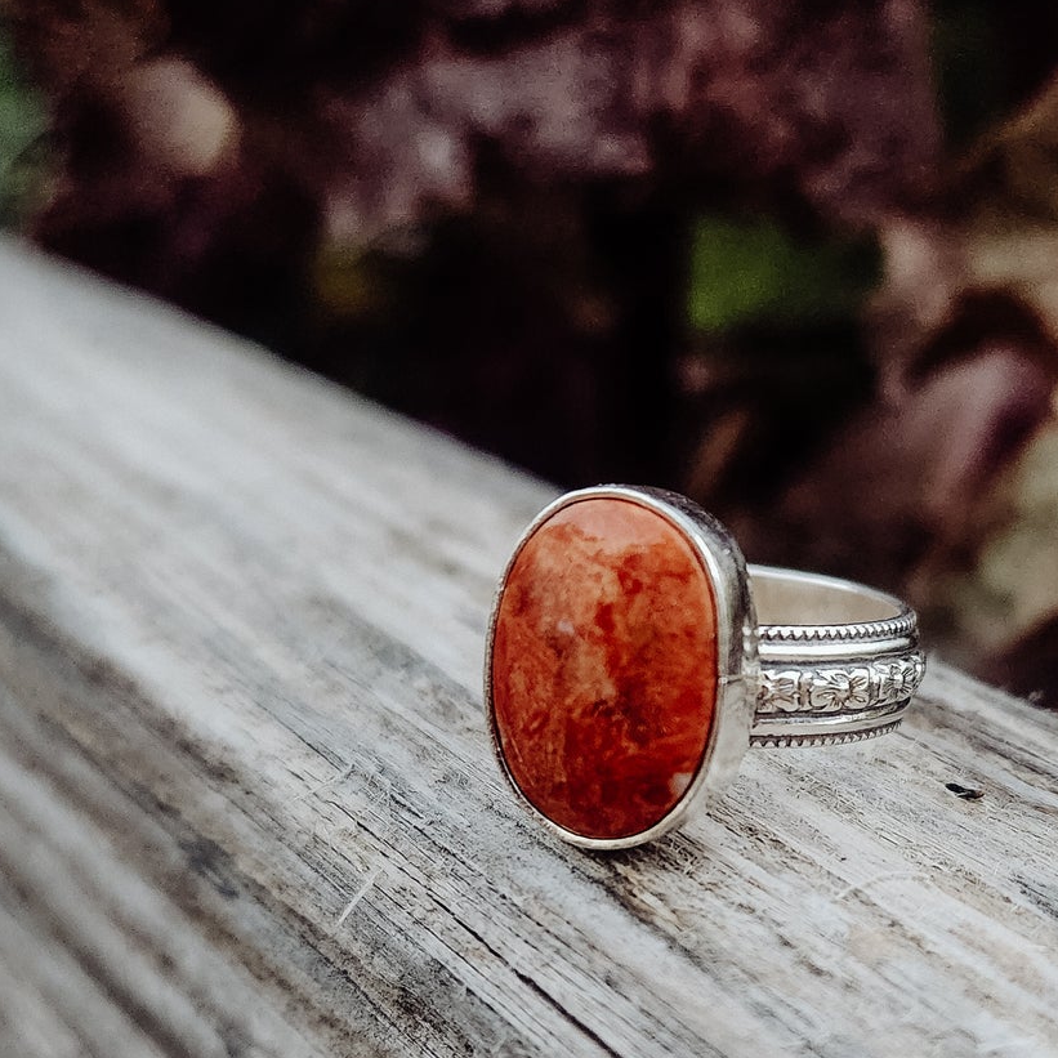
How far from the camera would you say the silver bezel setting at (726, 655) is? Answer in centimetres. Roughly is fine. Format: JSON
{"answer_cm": 8}
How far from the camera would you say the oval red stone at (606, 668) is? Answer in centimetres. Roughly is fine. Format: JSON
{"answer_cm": 8}
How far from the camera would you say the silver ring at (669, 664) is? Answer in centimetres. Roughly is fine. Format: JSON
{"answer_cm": 8}
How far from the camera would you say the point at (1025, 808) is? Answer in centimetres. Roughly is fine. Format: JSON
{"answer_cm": 8}
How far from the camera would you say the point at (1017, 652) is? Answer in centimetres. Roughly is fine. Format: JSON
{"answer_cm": 11}
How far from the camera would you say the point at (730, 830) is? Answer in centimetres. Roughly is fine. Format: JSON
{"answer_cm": 8}
